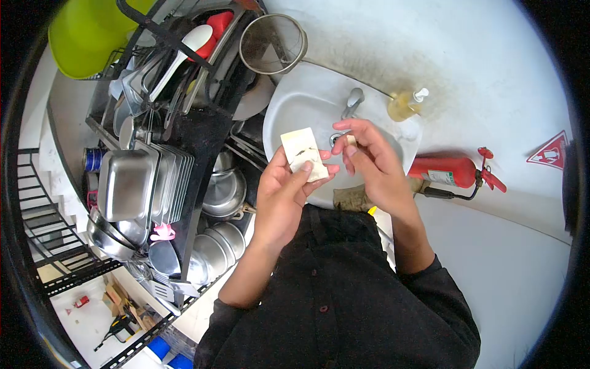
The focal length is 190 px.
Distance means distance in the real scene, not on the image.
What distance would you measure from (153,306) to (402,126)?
362.0 centimetres

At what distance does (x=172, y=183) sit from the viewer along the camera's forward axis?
0.38 metres

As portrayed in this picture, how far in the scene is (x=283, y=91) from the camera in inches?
22.74

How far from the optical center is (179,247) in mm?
449

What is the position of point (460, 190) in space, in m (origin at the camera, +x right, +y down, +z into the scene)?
(0.623, 0.009, 0.475)

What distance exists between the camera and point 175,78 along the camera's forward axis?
0.28 m

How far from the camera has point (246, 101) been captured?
837mm

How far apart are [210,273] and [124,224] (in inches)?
16.91

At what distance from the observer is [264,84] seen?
77.9 cm

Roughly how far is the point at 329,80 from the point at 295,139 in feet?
1.55

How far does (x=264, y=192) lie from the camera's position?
227 millimetres

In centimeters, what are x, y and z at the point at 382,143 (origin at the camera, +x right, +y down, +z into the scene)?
(11.1, -5.2, 19.9)

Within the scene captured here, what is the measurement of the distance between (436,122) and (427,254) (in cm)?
49.7

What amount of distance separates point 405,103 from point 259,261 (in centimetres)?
52.7

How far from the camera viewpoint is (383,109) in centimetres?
51.9

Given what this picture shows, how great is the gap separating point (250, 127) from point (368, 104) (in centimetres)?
57.7

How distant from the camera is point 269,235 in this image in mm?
224

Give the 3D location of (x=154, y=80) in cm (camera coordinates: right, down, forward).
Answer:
(-27.4, -22.0, 26.4)
